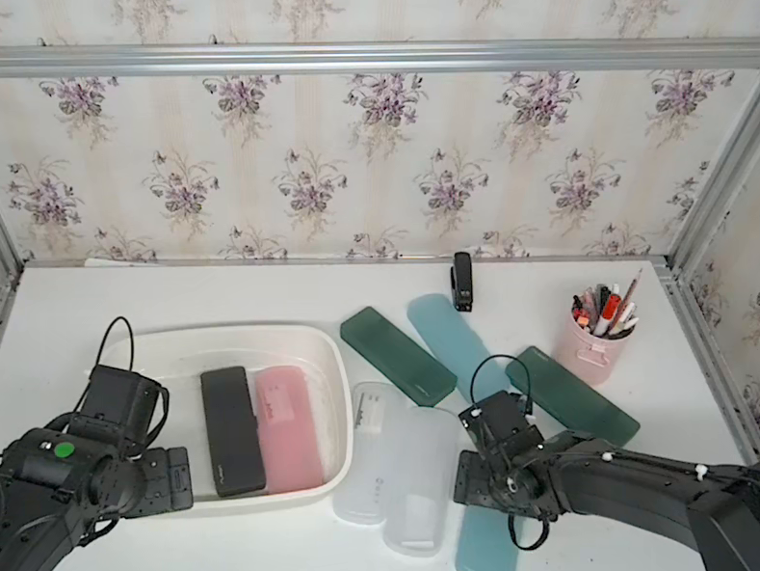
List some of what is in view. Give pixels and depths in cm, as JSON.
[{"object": "black pencil case", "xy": [236, 456], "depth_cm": 96.4}, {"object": "pink pencil case", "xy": [290, 442], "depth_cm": 100.4}, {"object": "pink pen cup", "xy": [601, 320], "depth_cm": 101.6}, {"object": "small black device", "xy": [462, 276], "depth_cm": 116.9}]
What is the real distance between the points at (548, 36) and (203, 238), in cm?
63.1
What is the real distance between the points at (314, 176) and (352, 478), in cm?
51.1
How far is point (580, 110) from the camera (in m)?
1.067
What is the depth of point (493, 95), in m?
1.052
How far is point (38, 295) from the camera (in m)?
1.200
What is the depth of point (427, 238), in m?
1.243
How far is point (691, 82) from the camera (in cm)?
103.4
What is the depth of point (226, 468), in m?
0.946
